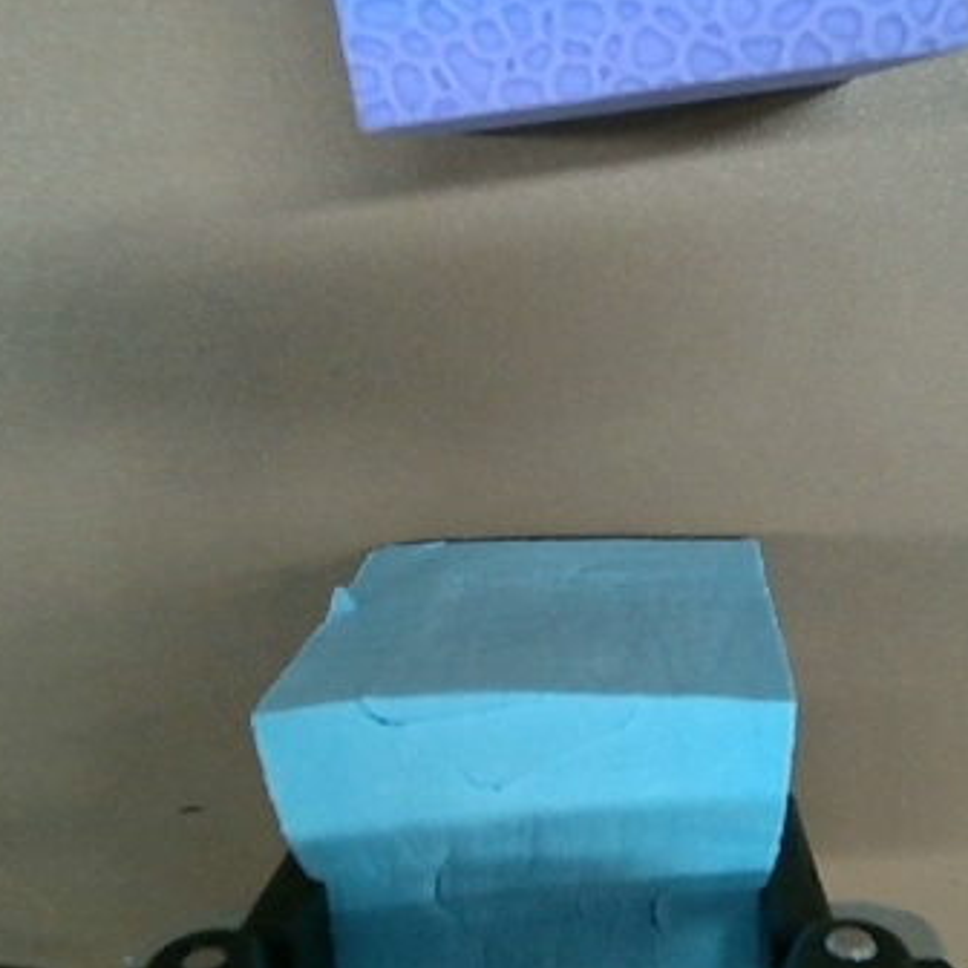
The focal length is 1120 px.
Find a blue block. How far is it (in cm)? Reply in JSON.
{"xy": [525, 738], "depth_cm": 12.2}
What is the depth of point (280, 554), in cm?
17.2
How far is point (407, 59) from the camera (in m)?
0.09
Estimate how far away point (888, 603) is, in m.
0.17
